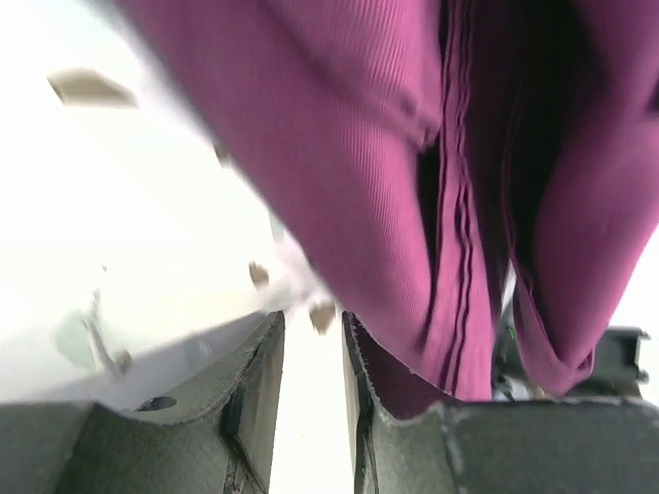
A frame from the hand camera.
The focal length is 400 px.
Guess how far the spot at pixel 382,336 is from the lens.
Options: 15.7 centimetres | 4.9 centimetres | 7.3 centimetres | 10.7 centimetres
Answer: 15.7 centimetres
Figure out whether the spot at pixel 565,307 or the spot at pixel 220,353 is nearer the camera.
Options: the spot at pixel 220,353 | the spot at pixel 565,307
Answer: the spot at pixel 220,353
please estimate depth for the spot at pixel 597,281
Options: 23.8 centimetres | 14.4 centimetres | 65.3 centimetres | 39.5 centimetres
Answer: 14.4 centimetres
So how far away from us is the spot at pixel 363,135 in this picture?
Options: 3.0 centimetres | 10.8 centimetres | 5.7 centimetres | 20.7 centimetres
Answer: 10.8 centimetres
